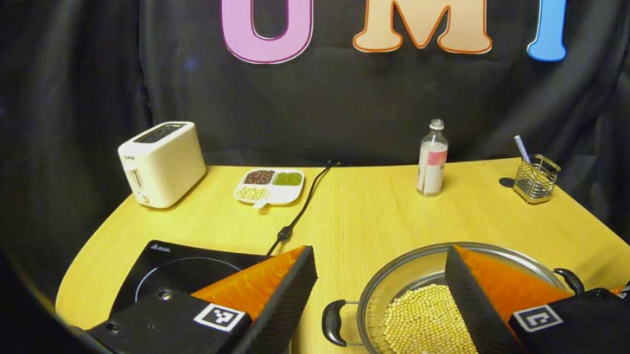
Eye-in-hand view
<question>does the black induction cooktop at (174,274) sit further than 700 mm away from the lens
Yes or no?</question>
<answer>No.</answer>
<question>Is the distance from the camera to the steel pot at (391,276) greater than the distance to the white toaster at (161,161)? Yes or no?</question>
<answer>No.</answer>
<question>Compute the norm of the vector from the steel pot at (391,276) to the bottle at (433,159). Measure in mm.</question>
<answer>Approximately 317 mm.</answer>
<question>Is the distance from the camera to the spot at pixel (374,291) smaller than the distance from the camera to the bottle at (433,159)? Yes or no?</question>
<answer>Yes.</answer>
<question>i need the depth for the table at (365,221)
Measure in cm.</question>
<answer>Somewhere near 52.2 cm.</answer>
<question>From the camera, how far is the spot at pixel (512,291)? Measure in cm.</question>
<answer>Depth: 8.6 cm.</answer>
